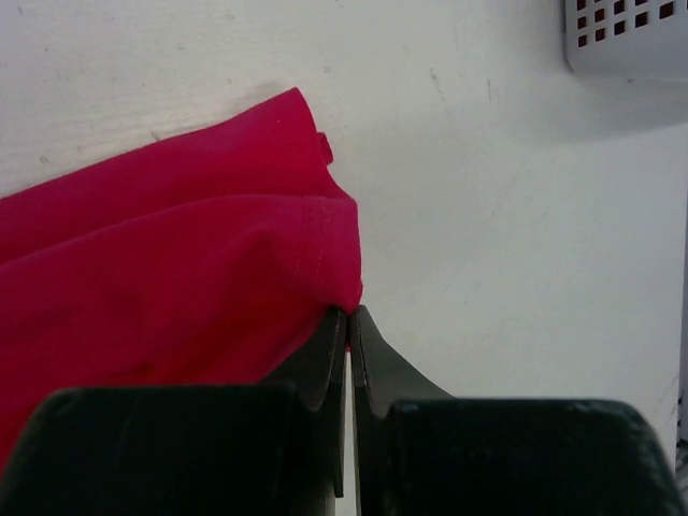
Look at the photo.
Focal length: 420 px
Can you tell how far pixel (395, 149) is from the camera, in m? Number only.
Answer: 0.240
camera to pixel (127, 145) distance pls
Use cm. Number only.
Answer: 18.3
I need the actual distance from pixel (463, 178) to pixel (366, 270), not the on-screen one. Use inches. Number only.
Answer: 3.4
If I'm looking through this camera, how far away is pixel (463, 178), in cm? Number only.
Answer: 26.5
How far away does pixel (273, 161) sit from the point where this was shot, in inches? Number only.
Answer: 7.7
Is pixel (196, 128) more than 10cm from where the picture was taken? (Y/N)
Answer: Y
